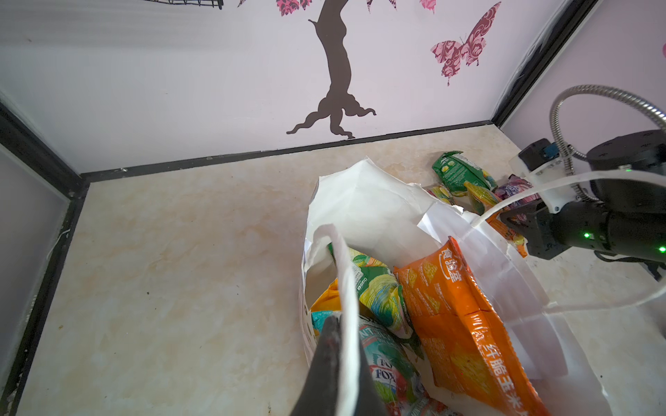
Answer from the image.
Q: Estimate depth: the spot at pixel (542, 164).
[a] 100.5 cm
[b] 46.9 cm
[c] 32.0 cm
[d] 68.7 cm
A: c
Q: Nearer to camera: the spot at pixel (499, 392), or the spot at pixel (160, 210)?
[a] the spot at pixel (499, 392)
[b] the spot at pixel (160, 210)
A: a
Q: From where the camera sits, does the orange pouch at pixel (450, 305) lie nearer than the spot at pixel (267, 354)?
[a] No
[b] Yes
A: b
